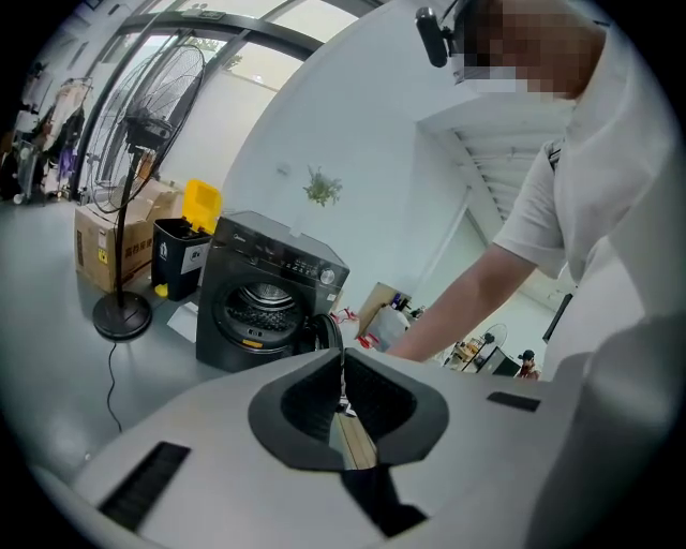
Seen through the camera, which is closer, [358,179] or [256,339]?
[256,339]

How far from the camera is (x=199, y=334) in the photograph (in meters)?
0.625

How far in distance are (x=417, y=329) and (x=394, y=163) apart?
5.093 ft

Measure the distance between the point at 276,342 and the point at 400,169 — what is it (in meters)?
1.714

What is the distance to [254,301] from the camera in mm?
898

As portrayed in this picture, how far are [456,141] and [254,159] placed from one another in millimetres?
2046

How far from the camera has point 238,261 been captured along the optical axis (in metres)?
0.560

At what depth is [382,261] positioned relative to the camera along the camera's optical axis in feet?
5.405

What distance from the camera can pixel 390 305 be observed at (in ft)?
6.163

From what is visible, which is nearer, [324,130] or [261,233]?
[261,233]

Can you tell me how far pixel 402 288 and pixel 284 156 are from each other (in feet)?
5.928

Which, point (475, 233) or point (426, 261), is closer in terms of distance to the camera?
point (426, 261)

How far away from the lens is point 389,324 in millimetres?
1670

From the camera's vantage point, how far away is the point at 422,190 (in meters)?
1.506

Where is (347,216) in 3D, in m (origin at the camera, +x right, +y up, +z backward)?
(0.032, 0.495, -1.354)

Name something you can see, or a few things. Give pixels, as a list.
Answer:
- open door (325, 329)

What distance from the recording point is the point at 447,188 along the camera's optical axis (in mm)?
1616

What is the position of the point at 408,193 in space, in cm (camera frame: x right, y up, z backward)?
(64.7, 79.8, -146.3)
